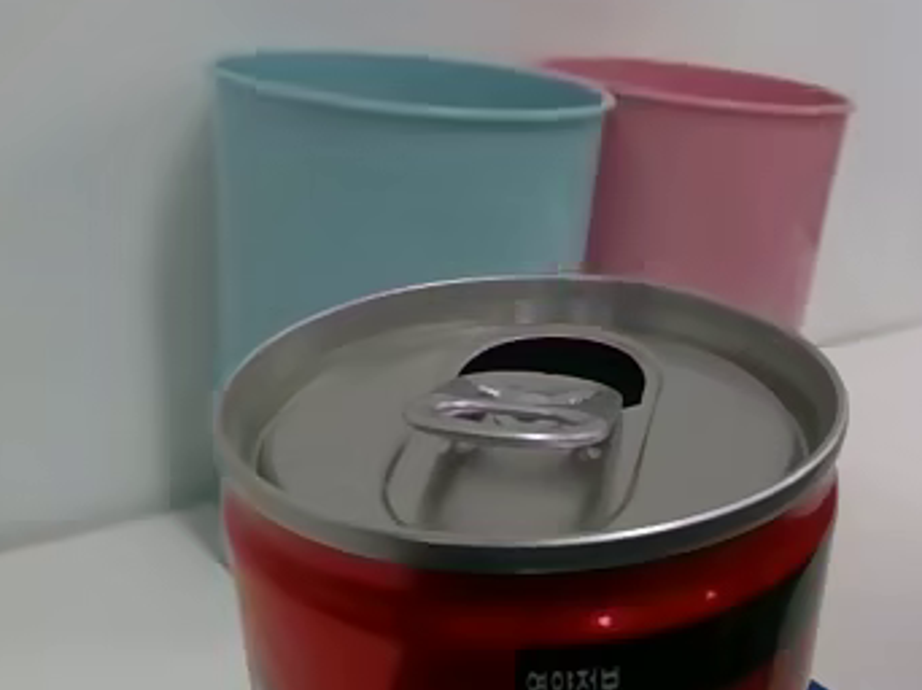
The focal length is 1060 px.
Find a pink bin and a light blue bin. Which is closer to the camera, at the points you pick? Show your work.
Pink bin: at (740, 190), depth ≈ 48.5 cm
Light blue bin: at (314, 181), depth ≈ 37.5 cm
Comparison: 37.5 < 48.5
Closer: light blue bin
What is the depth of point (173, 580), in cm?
47.0
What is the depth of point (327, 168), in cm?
37.2
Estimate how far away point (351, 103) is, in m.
0.361
